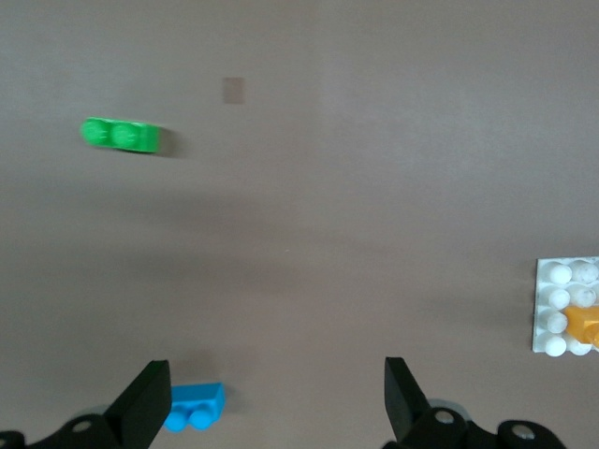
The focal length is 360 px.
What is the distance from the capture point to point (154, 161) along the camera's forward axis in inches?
17.31

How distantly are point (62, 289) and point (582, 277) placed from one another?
657mm

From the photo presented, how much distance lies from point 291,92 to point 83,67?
245 millimetres

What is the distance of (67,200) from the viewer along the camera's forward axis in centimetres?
45.0

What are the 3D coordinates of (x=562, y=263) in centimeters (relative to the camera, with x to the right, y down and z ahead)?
(32.4, 4.3, 44.9)

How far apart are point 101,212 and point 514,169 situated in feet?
1.68

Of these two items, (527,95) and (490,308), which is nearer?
(527,95)

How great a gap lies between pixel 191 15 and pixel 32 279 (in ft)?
1.27

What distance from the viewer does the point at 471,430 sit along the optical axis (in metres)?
0.10

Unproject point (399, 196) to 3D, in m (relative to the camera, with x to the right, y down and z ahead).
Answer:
(0.118, -0.039, 0.443)

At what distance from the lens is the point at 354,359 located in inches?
19.06

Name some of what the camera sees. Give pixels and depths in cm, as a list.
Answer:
- yellow block (584, 325): 42.6 cm

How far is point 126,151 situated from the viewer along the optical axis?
0.44m

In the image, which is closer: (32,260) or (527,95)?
(527,95)

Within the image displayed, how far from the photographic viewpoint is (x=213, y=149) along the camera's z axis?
436 mm

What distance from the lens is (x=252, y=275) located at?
18.30 inches

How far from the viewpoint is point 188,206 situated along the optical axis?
1.475ft
